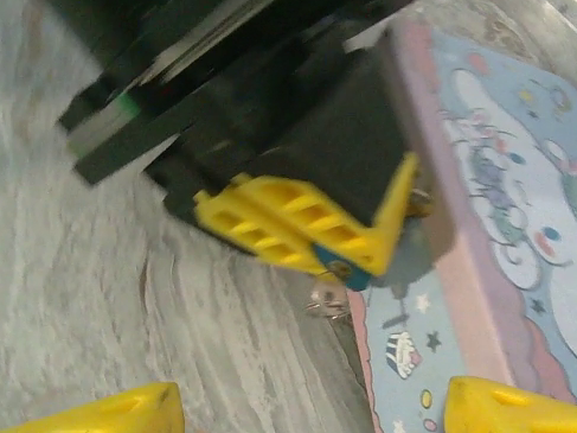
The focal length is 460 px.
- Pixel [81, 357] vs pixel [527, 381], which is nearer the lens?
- pixel [527, 381]
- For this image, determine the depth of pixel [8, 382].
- about 6.3in
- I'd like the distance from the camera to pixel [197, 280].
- about 7.9in
